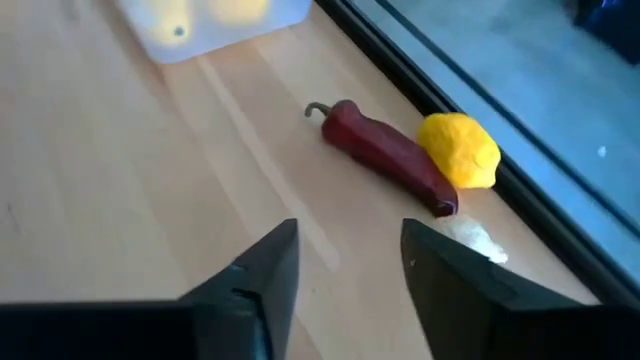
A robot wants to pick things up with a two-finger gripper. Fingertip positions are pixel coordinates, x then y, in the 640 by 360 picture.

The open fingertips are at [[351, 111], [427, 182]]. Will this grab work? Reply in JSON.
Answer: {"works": false, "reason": "finger_hits_object"}

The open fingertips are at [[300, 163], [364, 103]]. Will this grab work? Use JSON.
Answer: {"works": false, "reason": "off_balance"}

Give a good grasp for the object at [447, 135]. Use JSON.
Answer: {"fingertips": [[361, 174], [414, 120]]}

